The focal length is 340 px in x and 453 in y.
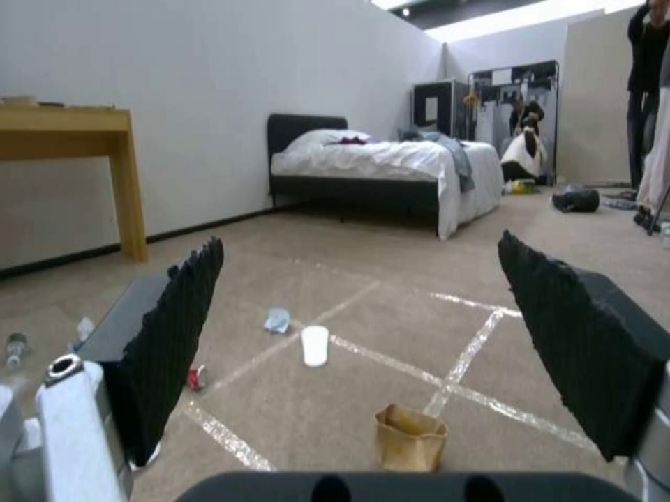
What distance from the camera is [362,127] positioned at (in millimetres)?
5210

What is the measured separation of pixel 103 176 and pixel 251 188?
54.37 inches

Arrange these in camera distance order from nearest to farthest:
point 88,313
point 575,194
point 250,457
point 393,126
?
point 250,457
point 88,313
point 575,194
point 393,126

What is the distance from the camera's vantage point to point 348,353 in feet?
4.177

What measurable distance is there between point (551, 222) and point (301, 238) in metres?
2.211

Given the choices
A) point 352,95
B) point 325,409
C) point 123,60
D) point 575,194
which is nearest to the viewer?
point 325,409

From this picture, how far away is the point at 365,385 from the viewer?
110.2 cm

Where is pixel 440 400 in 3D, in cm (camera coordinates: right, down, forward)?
(30.6, 33.5, 102.0)

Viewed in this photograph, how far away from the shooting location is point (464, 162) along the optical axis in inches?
111.31

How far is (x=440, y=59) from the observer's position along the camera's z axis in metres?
7.279

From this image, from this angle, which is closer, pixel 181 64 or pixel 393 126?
pixel 181 64

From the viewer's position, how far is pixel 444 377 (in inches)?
44.11

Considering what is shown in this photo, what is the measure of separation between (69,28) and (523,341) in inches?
122.56

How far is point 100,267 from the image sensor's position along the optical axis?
2.335 m

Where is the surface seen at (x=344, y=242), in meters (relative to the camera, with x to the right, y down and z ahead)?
(0.053, -0.055, 2.679)

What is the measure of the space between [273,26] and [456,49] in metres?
4.350

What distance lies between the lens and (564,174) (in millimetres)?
5301

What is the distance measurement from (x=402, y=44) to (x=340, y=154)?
3556 mm

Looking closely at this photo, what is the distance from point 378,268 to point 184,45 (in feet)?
7.627

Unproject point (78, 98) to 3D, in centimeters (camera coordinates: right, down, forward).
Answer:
(-185.1, -82.0, 241.1)

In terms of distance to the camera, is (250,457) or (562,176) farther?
(562,176)

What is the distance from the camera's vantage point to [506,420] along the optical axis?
3.064ft

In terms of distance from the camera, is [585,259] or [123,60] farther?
[123,60]
